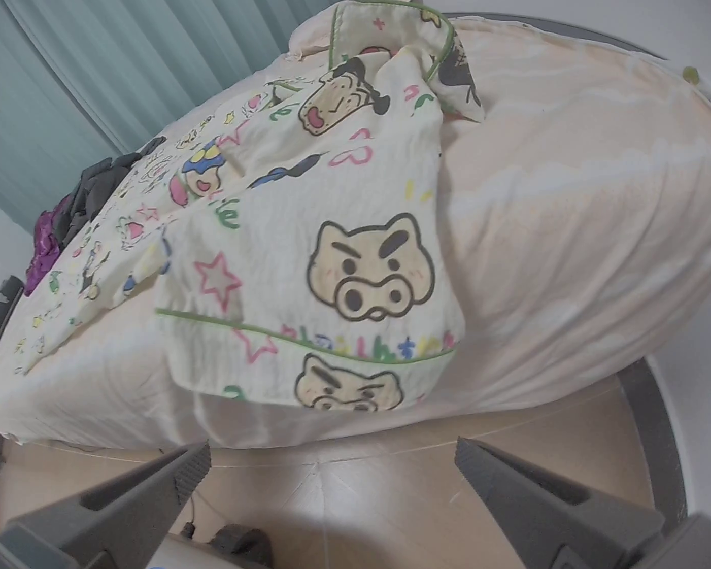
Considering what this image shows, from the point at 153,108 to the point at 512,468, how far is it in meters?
2.06

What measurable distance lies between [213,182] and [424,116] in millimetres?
139

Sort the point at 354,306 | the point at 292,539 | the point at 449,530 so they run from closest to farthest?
the point at 354,306 → the point at 449,530 → the point at 292,539

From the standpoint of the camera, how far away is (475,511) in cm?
31.0

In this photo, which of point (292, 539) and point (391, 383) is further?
point (292, 539)

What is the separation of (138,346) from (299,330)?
0.11m

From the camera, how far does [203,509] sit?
39.1 centimetres

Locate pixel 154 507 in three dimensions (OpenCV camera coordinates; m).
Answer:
(-0.051, 0.056, 0.040)

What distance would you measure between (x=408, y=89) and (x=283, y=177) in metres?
0.08

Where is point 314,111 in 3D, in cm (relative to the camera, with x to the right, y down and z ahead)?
(-2.2, -10.5, 14.3)

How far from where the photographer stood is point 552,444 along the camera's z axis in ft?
1.12

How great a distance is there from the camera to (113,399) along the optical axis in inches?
5.70

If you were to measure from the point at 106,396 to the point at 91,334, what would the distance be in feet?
0.17

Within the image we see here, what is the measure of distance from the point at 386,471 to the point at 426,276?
441 millimetres

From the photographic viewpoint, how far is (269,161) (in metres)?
0.16

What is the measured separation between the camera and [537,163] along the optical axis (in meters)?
0.10

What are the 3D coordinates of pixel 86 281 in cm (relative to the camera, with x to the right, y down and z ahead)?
(-27.0, -1.1, 18.5)

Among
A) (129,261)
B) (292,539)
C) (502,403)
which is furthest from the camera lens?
(292,539)

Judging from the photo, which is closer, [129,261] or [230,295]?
[230,295]

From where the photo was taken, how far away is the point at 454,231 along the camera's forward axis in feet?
0.34

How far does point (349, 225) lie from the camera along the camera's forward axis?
103 mm

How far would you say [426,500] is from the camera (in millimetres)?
343

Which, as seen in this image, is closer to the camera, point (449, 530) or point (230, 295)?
point (230, 295)
